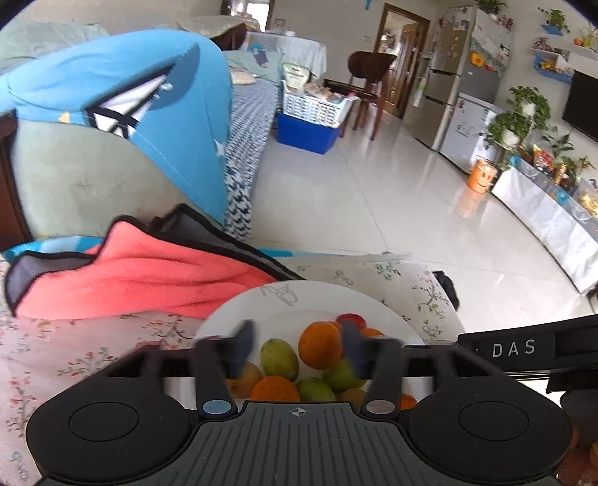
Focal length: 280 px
In the comparison between the green mango at (279, 358) and the chair at (368, 75), the closer to the camera is the green mango.
Point (465, 47) appears at a camera distance of 1.77 m.
The plate at (374, 307) appears at a camera distance of 0.26 m.
When point (159, 283) and point (302, 129) are compared by distance to the camera, the closer is point (159, 283).
Going straight from the plate at (374, 307) to the green mango at (279, 358) covers 0.12 m.
